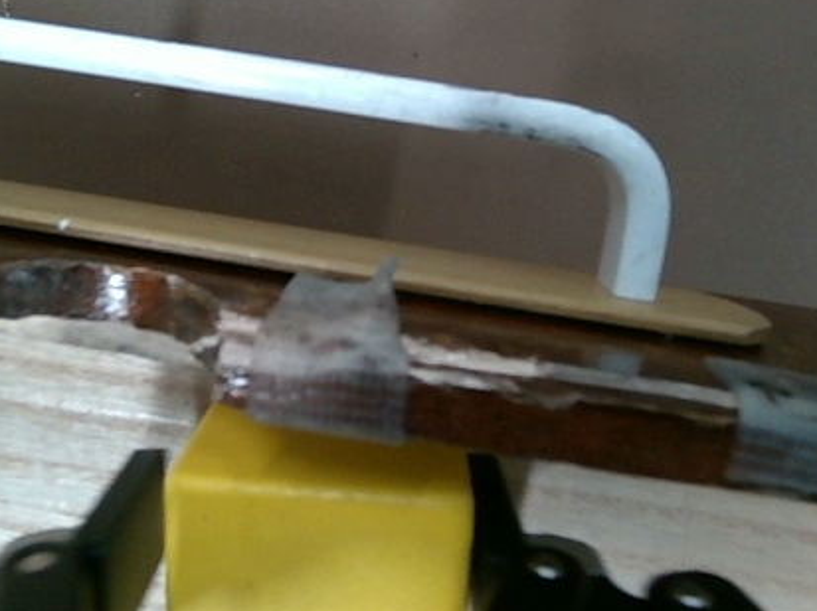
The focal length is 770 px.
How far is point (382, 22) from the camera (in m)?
0.26
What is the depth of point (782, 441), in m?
0.09
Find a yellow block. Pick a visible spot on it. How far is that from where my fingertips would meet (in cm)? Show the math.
Where the fingertips would meet: at (318, 491), depth ~ 16.4 cm
Yellow block: at (317, 550), depth ~ 12.1 cm
Ahead = object depth - fingertip depth = 12.1 - 16.4 = -4.3 cm
Right of the fingertips ~ 0.3 cm
Down from the fingertips ~ -0.6 cm
Straight-line distance = sqrt(ahead**2 + right**2 + down**2) = sqrt((-4.3)**2 + 0.3**2 + (-0.6)**2) = 4.4 cm
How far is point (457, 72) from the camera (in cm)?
26.5
